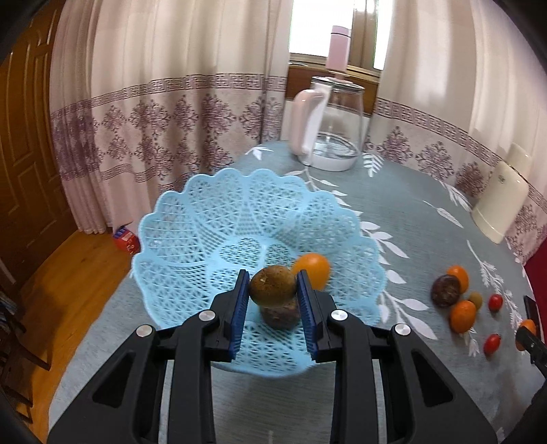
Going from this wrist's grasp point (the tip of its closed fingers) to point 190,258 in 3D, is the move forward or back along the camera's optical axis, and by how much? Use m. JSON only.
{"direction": "forward", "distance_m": 0.062}

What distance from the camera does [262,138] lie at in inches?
25.09

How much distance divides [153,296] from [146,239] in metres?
0.05

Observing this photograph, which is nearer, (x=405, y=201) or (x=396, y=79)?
(x=405, y=201)

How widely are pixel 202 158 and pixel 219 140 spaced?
3.95 inches

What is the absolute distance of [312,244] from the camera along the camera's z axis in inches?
9.39

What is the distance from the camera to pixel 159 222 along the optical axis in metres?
0.17

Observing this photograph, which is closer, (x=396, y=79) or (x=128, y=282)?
(x=128, y=282)

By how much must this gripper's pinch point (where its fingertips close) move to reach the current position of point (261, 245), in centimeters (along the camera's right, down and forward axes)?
(-1.1, -1.1, 10.2)

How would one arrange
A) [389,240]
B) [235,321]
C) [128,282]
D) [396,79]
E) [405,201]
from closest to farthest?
1. [235,321]
2. [128,282]
3. [389,240]
4. [405,201]
5. [396,79]

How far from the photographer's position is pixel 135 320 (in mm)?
145

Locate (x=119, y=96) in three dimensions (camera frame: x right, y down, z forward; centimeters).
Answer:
(-70.5, -59.4, 65.3)

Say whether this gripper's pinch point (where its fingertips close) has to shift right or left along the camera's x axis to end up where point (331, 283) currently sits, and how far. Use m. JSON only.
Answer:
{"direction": "right", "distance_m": 0.061}

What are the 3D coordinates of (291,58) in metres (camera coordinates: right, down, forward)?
(0.073, -0.580, 0.571)

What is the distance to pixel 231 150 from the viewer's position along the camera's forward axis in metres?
0.64

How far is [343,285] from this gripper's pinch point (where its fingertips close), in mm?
95

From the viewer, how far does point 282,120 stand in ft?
2.02

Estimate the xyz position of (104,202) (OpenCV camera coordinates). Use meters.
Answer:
(-1.063, -0.135, 1.032)

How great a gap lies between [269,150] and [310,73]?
1.006 feet

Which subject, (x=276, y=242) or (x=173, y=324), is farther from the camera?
(x=276, y=242)

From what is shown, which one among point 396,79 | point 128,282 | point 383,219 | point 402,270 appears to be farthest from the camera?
point 396,79

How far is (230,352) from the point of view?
0.06 metres

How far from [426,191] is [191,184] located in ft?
1.62

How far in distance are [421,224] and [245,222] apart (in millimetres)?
300

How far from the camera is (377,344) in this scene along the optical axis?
0.06 meters

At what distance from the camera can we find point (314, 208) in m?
0.25

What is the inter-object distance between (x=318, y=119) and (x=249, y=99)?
0.29 m
